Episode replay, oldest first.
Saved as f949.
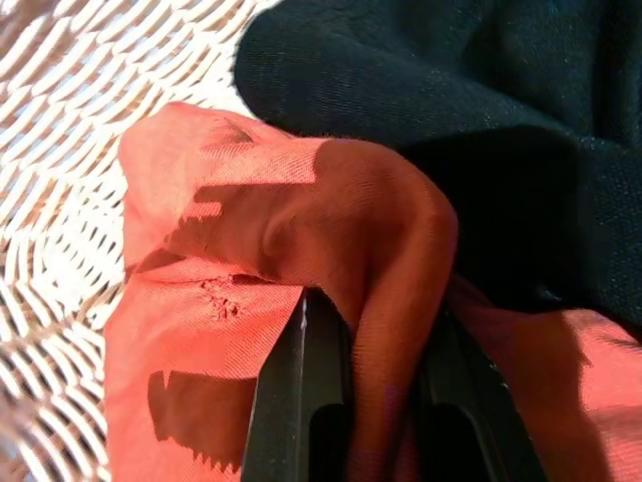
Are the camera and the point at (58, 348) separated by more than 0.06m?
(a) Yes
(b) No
(a) Yes

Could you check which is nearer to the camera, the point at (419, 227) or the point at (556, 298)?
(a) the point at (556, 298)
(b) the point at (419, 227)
(b) the point at (419, 227)

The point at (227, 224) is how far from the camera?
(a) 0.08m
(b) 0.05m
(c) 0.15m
(a) 0.08m

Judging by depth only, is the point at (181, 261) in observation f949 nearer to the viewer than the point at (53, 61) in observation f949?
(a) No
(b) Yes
(b) Yes

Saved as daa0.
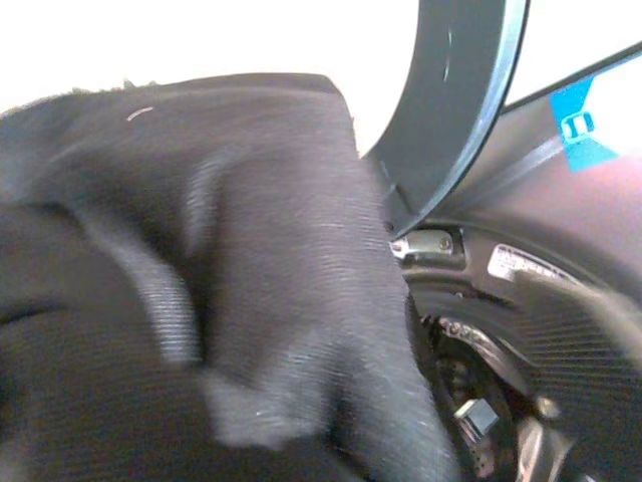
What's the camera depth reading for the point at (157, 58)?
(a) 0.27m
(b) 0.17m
(a) 0.27m

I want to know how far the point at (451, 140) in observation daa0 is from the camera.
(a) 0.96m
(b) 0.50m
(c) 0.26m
(c) 0.26m

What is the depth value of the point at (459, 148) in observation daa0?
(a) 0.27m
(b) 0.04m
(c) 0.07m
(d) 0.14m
(a) 0.27m

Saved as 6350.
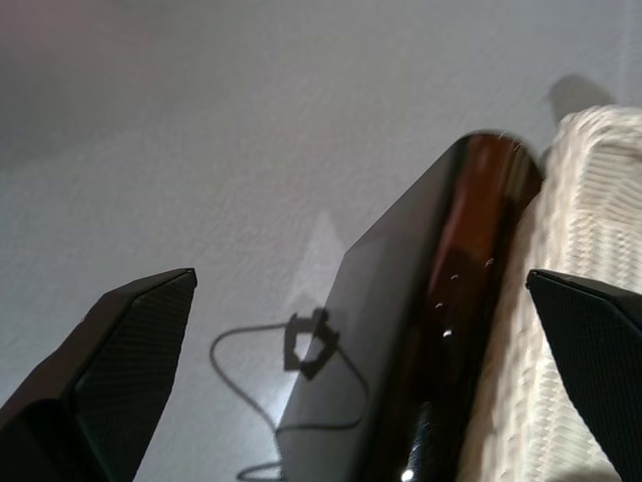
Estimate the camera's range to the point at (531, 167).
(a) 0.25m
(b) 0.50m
(a) 0.25m

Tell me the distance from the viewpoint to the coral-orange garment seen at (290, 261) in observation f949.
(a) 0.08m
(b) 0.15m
(a) 0.08m

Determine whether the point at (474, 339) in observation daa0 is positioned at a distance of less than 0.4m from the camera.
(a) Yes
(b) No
(a) Yes

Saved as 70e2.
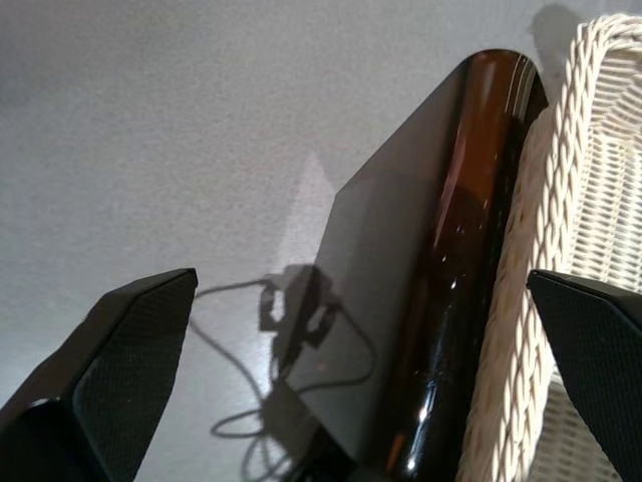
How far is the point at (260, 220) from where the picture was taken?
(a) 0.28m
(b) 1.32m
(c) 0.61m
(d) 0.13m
(c) 0.61m

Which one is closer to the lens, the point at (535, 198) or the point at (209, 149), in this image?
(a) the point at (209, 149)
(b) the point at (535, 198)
(b) the point at (535, 198)

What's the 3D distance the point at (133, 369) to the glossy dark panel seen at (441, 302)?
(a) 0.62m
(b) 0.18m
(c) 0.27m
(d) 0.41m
(b) 0.18m

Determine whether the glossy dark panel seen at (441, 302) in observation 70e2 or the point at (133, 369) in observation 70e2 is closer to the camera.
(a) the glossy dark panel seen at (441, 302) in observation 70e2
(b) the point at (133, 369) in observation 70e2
(b) the point at (133, 369) in observation 70e2

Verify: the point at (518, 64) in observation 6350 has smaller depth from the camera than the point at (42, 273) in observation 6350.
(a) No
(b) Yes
(a) No

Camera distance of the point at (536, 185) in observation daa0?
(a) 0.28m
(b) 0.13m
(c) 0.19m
(a) 0.28m

